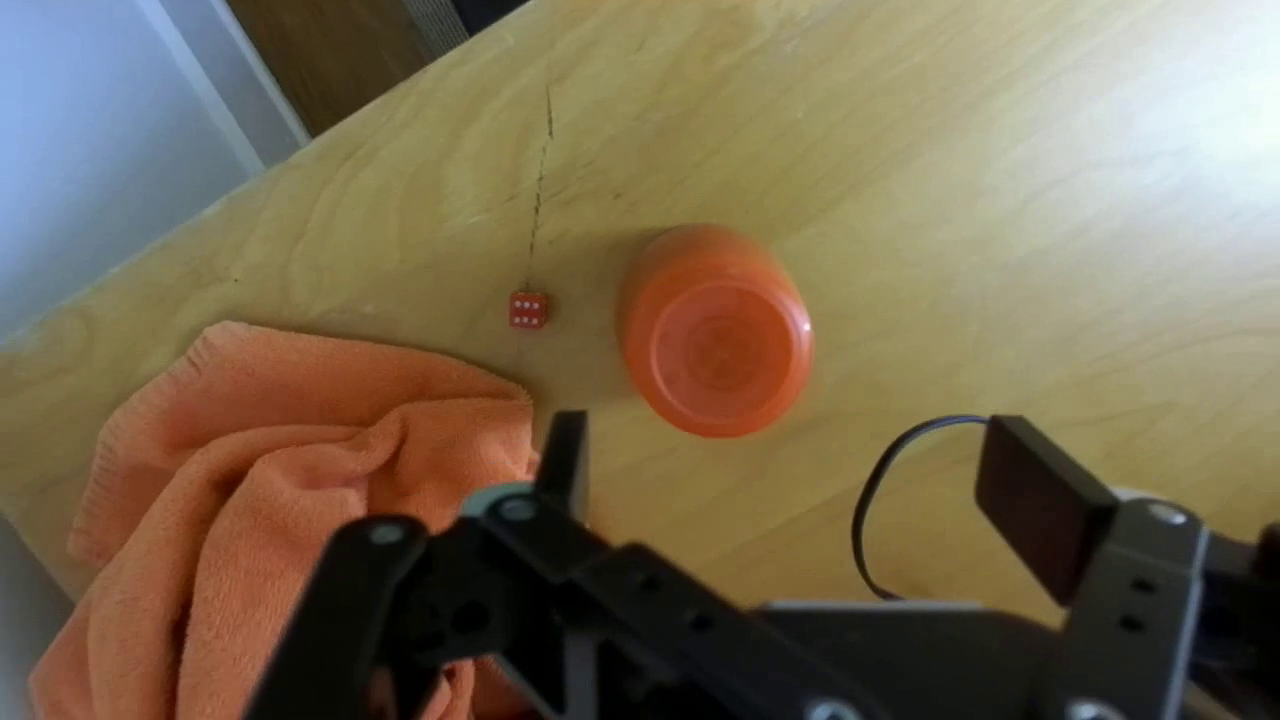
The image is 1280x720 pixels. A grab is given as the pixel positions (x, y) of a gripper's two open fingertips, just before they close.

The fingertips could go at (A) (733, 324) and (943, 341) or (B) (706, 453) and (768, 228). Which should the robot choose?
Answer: B

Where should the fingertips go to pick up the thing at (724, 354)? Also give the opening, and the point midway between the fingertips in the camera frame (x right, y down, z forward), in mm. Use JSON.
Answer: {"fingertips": [[610, 385], [822, 290]], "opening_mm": 85, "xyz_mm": [26, -9, 270]}

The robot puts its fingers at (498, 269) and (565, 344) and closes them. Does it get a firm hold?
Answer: No

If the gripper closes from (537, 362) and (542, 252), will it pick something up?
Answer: Yes

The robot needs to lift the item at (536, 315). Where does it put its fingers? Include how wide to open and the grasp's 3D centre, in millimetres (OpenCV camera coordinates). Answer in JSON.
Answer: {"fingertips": [[531, 356], [533, 257]], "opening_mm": 45, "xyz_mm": [-52, -25, 335]}

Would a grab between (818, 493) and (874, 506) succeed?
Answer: Yes

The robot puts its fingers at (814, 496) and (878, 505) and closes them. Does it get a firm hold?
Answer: Yes

